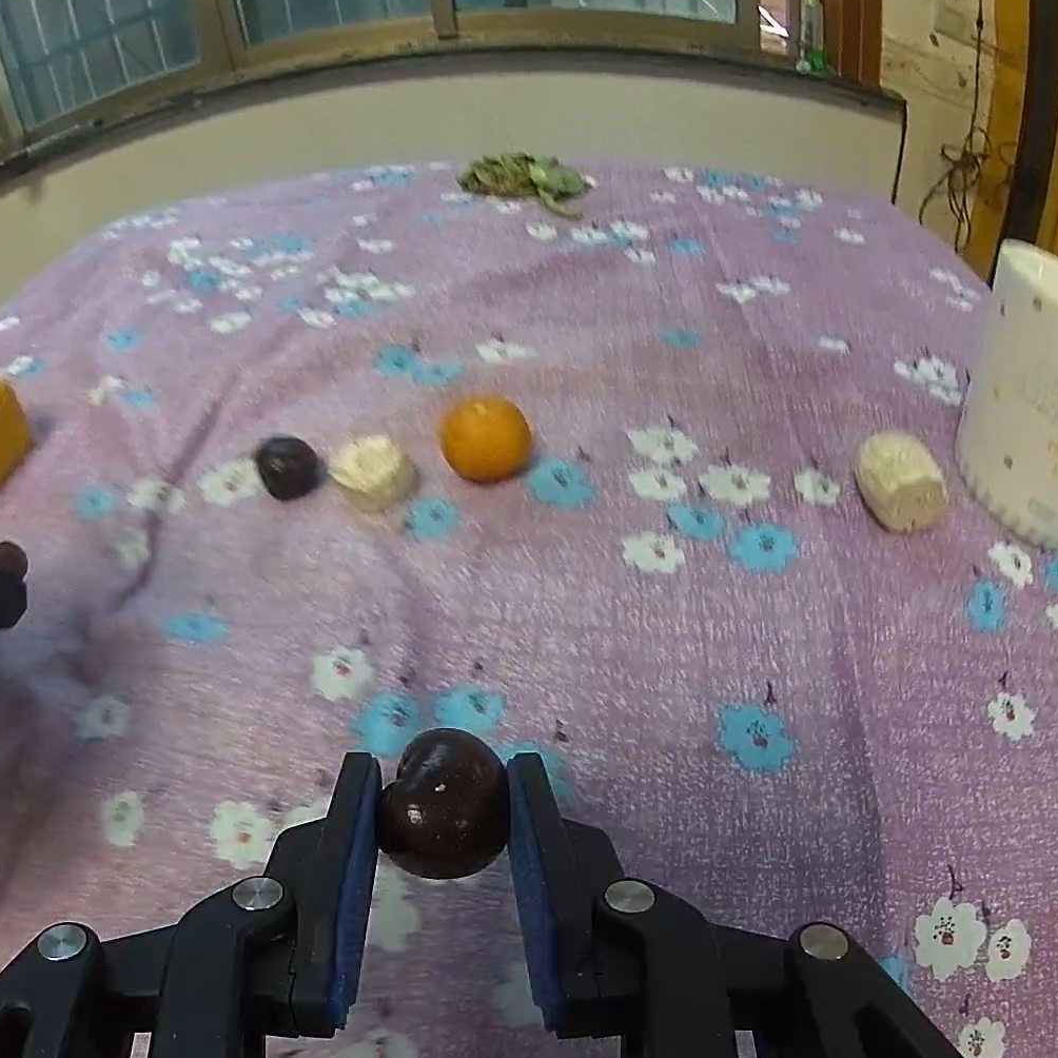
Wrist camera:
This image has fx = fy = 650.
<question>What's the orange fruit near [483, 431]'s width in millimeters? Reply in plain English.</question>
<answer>The span of the orange fruit near [483, 431] from edge to edge is 33 millimetres.</answer>
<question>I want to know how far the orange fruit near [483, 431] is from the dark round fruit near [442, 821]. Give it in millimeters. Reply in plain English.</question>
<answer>The vector from the orange fruit near [483, 431] to the dark round fruit near [442, 821] has a length of 147 millimetres.</answer>
